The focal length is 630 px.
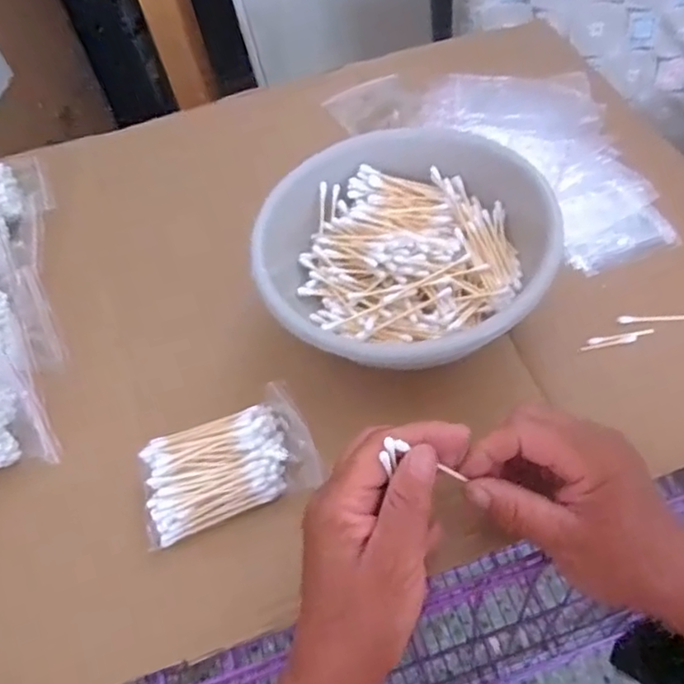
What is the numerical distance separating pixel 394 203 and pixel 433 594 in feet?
1.945

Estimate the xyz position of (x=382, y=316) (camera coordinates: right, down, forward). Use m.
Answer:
(0.029, -0.015, 0.417)

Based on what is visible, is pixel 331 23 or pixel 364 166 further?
pixel 331 23

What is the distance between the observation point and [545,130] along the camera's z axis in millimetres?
514

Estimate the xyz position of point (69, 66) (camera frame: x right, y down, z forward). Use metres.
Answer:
(-0.474, -0.482, 1.226)

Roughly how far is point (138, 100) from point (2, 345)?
1023 millimetres

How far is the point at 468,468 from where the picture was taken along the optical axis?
0.316m

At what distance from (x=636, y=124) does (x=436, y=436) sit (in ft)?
1.183

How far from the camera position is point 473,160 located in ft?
1.464

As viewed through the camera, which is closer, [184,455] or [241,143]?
[184,455]

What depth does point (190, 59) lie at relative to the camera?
1282 millimetres

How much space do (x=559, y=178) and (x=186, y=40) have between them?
1.012 metres

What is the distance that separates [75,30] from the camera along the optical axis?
1235mm

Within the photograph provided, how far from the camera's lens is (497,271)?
16.58 inches

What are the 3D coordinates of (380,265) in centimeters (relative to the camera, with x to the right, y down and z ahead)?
(2.8, -4.9, 42.0)

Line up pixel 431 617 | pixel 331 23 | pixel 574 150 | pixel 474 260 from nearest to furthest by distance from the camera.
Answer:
pixel 474 260 < pixel 574 150 < pixel 431 617 < pixel 331 23

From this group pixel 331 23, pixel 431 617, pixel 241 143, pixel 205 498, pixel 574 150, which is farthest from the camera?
pixel 331 23

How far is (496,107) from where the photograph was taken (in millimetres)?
541

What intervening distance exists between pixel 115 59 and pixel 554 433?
1256 mm

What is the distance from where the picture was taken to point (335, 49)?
1.073 metres

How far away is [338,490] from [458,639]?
2.098 feet

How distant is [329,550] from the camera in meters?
0.281

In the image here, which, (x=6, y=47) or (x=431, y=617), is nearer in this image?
(x=431, y=617)
